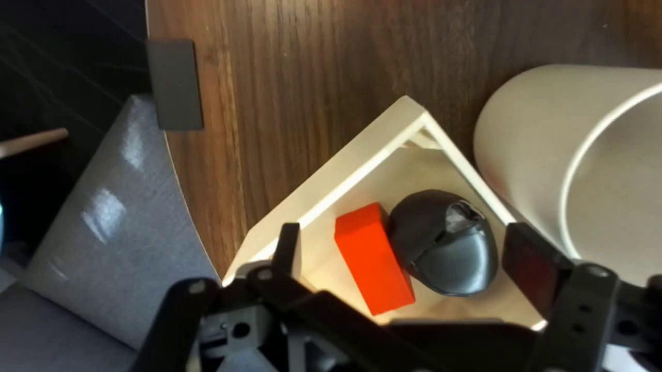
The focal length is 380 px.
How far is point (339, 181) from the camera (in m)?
0.174
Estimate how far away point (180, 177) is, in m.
0.238
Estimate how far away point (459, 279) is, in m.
0.186
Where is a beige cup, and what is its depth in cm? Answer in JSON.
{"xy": [538, 134], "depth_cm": 14.8}
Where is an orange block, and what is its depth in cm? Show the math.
Position in the image: (374, 258)
Opposite edges: (349, 269), (394, 252)
Span in the image = sqrt((394 - 349)^2 + (269 - 252)^2) = 48 px
Real span ≈ 2.7 cm
Depth = focal length * real span / span in the image = 380 * 2.7 / 48 = 21.4 cm
